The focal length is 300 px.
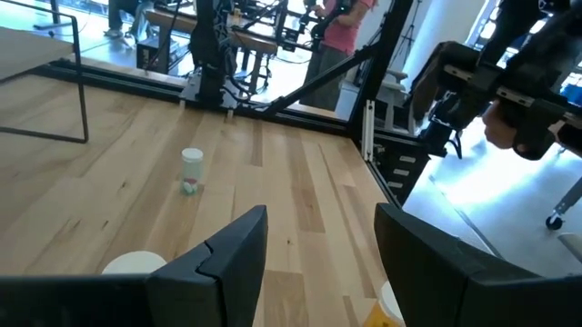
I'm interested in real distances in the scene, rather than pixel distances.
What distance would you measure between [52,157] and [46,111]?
15.3cm

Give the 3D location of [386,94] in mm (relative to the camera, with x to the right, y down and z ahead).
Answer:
(672, -523, 2150)

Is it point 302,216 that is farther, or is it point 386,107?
point 386,107

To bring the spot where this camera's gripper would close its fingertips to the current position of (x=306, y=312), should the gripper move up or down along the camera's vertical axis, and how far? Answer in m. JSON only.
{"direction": "down", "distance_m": 0.131}

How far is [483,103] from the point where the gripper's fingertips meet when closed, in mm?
276

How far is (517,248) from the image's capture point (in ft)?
7.262

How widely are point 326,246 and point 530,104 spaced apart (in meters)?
0.272

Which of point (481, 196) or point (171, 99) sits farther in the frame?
point (481, 196)

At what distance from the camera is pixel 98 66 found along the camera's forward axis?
706mm

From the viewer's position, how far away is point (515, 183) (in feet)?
11.206

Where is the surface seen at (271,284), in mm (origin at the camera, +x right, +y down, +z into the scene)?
(-25, 128, 319)

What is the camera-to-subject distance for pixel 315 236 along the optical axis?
40.4cm

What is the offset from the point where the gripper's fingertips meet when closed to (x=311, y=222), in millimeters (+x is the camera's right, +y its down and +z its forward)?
(15, 62, 321)

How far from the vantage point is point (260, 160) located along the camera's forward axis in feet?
1.790

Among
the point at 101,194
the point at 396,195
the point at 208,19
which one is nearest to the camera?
the point at 101,194

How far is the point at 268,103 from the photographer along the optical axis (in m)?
0.719

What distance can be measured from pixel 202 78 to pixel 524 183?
412.1 centimetres

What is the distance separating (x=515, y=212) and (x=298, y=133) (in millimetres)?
2951

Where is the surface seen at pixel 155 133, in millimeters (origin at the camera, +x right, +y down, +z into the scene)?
(-248, -58, 527)

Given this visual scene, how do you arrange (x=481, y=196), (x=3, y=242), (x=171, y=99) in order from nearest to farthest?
1. (x=3, y=242)
2. (x=171, y=99)
3. (x=481, y=196)

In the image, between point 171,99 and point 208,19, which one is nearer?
point 208,19

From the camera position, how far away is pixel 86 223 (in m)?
0.323

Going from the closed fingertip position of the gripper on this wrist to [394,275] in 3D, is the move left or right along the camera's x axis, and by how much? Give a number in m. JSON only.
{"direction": "right", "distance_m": 0.020}

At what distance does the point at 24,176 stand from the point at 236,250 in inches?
16.96

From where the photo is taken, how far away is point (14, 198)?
1.073 ft

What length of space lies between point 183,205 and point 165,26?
1735 millimetres

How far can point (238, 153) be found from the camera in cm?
54.4
